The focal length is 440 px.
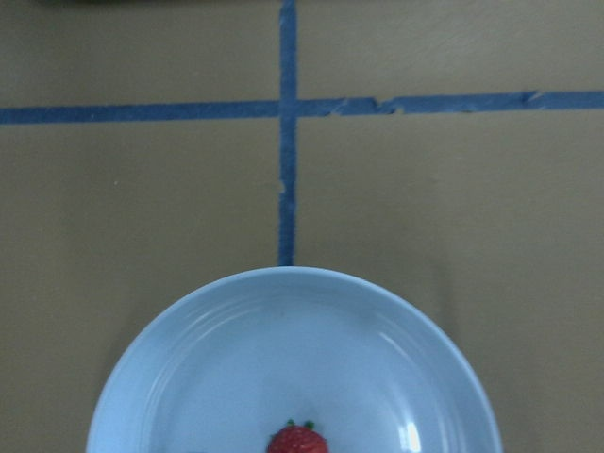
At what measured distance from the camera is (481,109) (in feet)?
0.778

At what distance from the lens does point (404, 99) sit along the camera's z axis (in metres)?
0.241

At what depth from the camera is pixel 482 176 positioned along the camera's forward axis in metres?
0.235

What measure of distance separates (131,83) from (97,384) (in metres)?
0.172

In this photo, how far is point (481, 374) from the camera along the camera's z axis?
22.7 centimetres

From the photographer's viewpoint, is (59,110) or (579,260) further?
(59,110)

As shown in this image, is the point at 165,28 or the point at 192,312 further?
the point at 165,28

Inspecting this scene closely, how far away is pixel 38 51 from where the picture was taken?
0.259m

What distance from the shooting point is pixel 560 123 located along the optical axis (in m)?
0.233

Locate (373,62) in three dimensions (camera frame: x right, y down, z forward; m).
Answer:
(0.039, -0.091, 0.243)

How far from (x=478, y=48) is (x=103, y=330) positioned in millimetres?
260

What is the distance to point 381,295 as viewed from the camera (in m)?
0.211

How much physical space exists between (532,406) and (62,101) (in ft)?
1.015

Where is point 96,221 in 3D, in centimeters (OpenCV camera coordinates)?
(-11.8, -0.2, 24.9)

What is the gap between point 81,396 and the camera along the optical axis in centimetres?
24.2

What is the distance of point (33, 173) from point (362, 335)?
209 mm

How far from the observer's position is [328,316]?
230 mm

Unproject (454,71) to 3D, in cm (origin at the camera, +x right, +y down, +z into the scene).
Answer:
(8.3, -8.4, 23.9)

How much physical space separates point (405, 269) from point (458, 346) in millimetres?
48

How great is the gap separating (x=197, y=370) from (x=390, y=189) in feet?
0.467

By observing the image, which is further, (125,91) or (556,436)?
(125,91)
